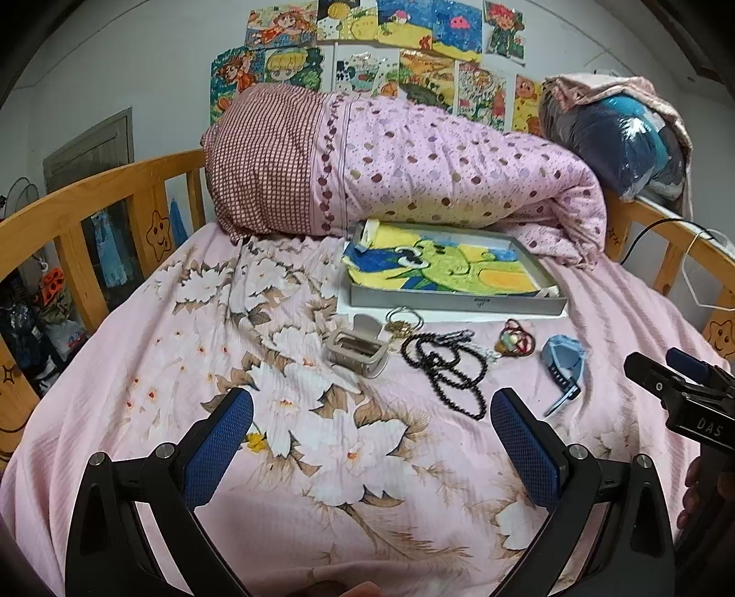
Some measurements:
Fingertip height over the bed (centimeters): 10.6
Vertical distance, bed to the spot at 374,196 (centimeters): 10.6
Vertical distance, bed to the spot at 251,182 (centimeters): 13.3
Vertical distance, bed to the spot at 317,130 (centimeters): 23.1
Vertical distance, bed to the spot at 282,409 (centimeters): 0.0
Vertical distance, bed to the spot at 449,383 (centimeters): 0.0
